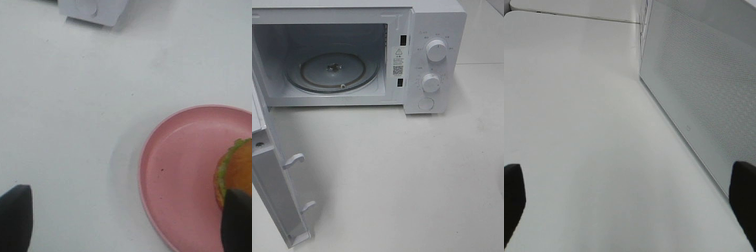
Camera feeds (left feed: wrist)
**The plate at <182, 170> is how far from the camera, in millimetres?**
Along the camera's viewing axis, the plate at <182, 170> is 331 mm out.

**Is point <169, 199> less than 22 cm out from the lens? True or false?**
false

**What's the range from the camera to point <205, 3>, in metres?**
The depth of point <205, 3> is 0.480 m.

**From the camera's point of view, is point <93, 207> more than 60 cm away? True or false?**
false

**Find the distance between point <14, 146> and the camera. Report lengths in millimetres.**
From the viewpoint of this photo, point <14, 146> is 344 mm away.

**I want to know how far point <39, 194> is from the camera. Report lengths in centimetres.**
The distance between the lens and point <39, 194> is 31.8 cm.

